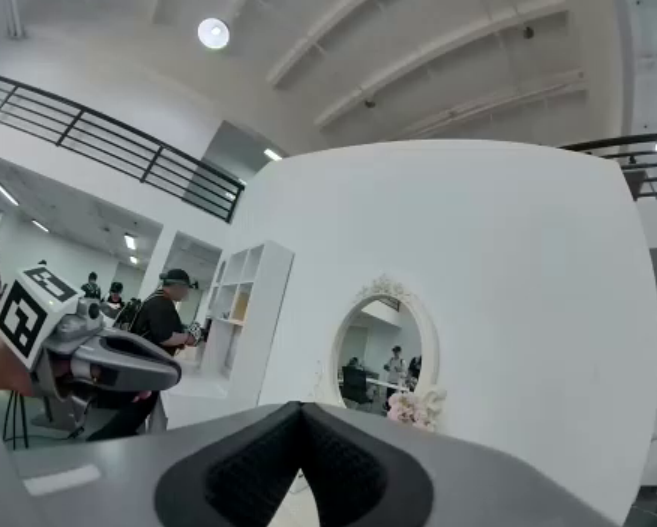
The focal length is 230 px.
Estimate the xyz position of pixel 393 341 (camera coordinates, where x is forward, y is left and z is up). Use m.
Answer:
(0.895, -0.276, -0.318)

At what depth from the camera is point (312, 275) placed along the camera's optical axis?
1.385 meters

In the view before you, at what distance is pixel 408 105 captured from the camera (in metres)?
3.920

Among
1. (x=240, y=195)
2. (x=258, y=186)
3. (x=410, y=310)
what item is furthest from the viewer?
(x=240, y=195)

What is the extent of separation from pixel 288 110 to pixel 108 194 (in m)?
3.651

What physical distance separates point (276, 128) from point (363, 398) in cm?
482.2

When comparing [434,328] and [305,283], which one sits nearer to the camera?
[434,328]

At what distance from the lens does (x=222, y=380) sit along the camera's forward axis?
1496 mm

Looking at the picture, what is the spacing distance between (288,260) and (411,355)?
1.081 m

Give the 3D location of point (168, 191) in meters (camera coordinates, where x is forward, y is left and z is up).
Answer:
(2.842, 2.304, 1.136)

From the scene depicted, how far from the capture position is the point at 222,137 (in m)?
4.038

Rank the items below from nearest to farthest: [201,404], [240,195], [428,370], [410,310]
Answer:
[428,370]
[410,310]
[201,404]
[240,195]

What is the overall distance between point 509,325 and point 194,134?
4.718 m

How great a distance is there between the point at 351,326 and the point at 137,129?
13.377ft

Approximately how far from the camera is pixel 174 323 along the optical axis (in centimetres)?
132.3

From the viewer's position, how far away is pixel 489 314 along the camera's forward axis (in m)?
0.657

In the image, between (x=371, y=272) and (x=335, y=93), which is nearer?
(x=371, y=272)

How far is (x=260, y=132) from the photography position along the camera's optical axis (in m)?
4.005

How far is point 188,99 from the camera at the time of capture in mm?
3364

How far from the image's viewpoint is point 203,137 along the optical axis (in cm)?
351.2

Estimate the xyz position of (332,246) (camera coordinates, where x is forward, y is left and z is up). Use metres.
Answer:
(1.361, -0.023, 0.099)

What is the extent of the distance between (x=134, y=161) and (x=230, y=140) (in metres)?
2.029

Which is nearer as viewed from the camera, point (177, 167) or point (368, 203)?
point (368, 203)
